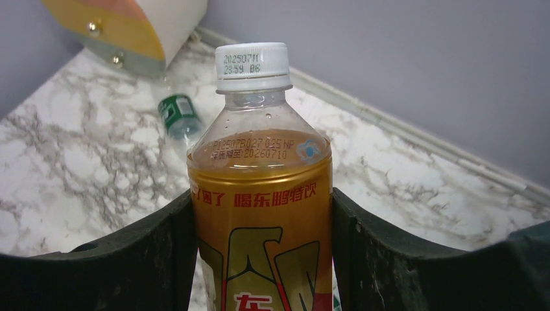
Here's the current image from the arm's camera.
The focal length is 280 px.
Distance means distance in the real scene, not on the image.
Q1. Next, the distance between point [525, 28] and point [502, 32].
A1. approx. 20mm

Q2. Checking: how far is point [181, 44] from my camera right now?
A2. approx. 548mm

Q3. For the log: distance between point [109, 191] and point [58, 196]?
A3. approx. 89mm

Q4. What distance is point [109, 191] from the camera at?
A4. approx. 494mm

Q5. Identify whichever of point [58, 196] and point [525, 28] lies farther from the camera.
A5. point [58, 196]

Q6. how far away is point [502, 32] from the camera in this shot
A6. approx. 347mm

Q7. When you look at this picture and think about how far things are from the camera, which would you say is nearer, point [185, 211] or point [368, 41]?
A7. point [185, 211]

